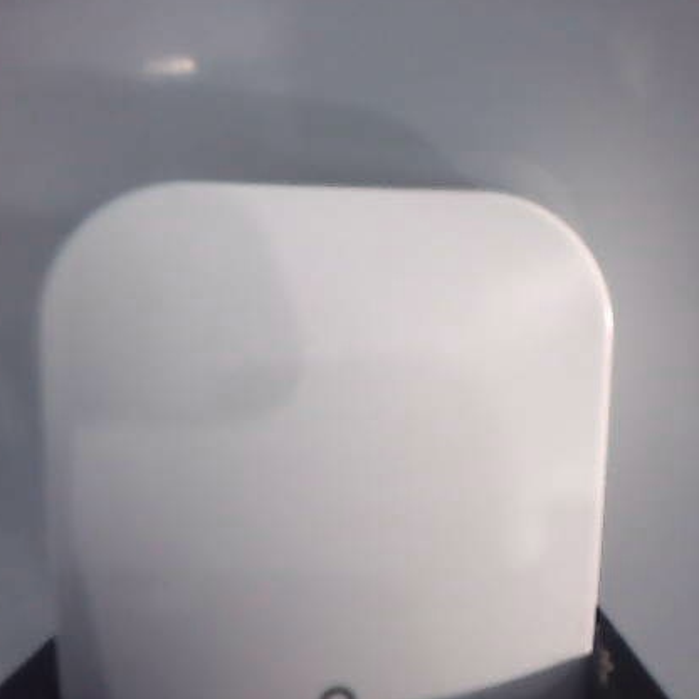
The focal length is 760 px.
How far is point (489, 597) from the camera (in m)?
0.089
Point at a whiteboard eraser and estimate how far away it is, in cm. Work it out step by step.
Pixel: (326, 457)
Edges: (46, 462), (605, 462)
Apparent size = 605 - 46 = 559 px
True size ≈ 6.2 cm
Distance from the camera = focal length · true size / apparent size = 760 · 6.2 / 559 = 8.4 cm
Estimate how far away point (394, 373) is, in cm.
8.5
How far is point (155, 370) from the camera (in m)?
0.081
